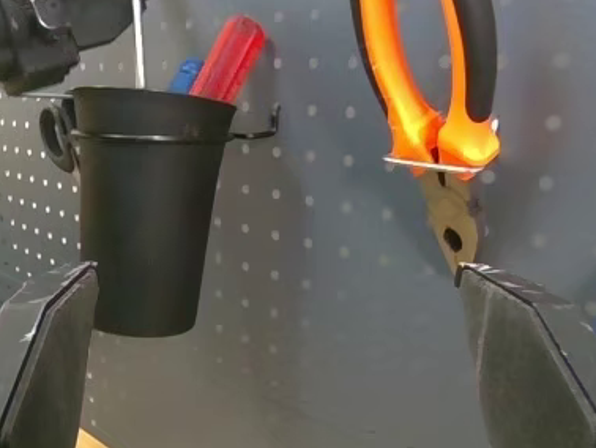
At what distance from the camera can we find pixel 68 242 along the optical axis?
0.513 metres

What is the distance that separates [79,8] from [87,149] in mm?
83

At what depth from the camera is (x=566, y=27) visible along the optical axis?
0.824ft

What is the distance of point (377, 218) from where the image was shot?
317 mm

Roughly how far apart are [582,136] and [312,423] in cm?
21.1

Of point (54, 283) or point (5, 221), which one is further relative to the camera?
point (5, 221)

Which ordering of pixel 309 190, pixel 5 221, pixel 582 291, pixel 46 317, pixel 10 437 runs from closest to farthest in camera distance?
1. pixel 10 437
2. pixel 46 317
3. pixel 582 291
4. pixel 309 190
5. pixel 5 221

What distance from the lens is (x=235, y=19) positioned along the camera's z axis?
1.091 ft

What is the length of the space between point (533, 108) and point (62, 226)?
390 millimetres

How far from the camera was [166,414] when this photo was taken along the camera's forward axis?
0.460m

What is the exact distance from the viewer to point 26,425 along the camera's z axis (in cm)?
8.1

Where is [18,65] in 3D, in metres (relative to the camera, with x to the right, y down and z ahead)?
(-0.137, -0.078, 0.297)

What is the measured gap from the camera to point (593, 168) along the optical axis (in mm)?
252

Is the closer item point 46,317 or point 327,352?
point 46,317

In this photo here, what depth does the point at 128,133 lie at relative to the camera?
0.280 metres

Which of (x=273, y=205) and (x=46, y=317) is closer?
(x=46, y=317)

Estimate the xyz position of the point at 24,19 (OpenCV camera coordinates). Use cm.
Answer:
(-13.3, -9.9, 29.5)

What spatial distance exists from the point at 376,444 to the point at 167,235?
0.158 meters

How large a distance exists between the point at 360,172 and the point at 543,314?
22.4cm

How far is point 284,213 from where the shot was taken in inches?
14.01

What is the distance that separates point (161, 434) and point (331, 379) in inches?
7.28

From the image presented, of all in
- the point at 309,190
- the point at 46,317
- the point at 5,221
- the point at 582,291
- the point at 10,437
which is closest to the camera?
the point at 10,437

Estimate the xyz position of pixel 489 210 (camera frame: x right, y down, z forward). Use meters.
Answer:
(0.081, -0.006, 0.280)
